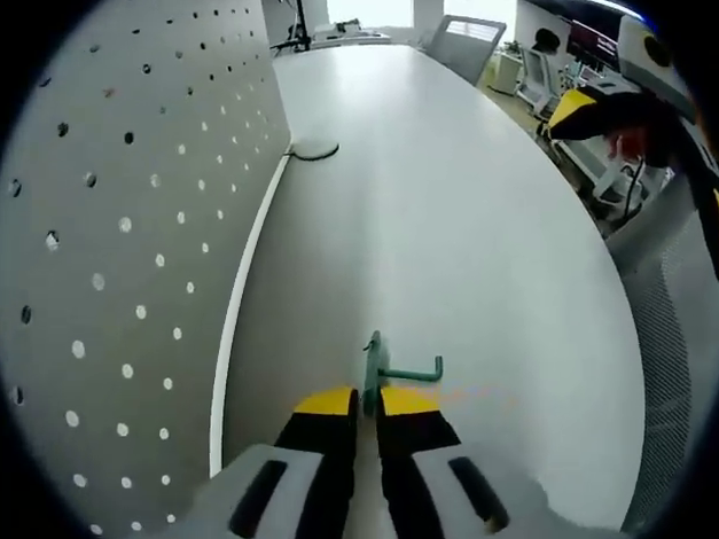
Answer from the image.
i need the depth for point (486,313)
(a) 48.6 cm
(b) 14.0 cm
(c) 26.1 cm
b
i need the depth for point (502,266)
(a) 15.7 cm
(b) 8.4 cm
a
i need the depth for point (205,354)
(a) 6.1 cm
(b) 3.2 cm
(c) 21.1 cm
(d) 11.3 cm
d
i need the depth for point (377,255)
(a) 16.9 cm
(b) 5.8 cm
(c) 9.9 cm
a
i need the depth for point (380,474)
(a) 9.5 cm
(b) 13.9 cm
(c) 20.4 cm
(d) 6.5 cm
a
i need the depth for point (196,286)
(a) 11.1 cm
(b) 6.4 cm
a
